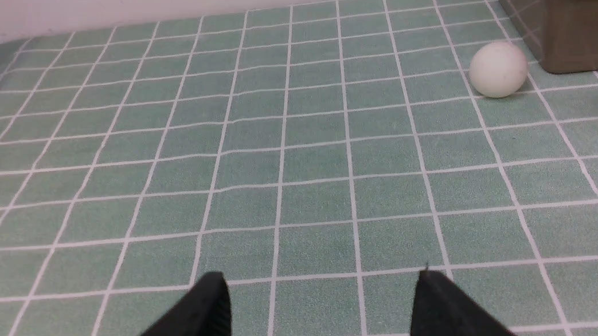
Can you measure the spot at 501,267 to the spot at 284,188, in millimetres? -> They're about 142 millimetres apart.
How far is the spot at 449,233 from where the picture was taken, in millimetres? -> The depth is 297 millimetres.
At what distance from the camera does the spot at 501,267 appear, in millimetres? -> That's 275 millimetres.
